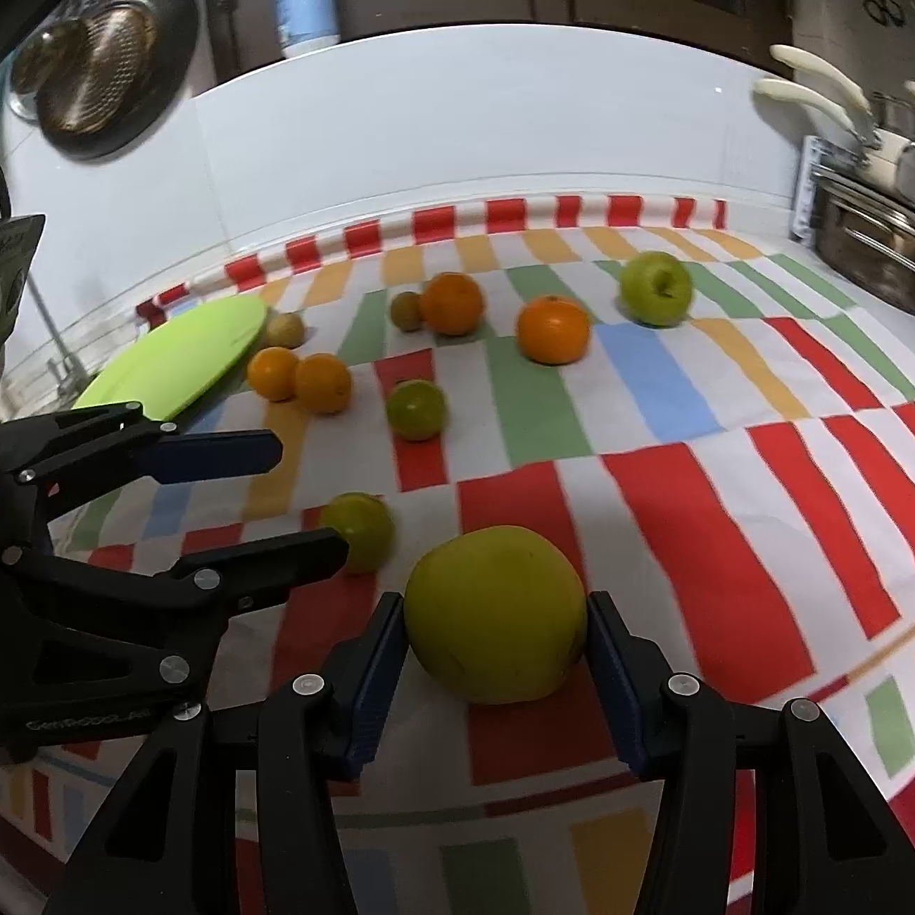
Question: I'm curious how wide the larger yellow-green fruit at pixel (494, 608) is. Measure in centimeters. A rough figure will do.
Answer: Best guess: 5 centimeters.

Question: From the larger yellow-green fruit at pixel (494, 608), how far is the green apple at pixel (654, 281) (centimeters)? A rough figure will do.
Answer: I'd say 22 centimeters.

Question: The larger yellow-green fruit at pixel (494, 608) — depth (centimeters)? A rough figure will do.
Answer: 10 centimeters, roughly.

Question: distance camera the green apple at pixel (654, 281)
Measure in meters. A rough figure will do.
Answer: 0.23 meters.

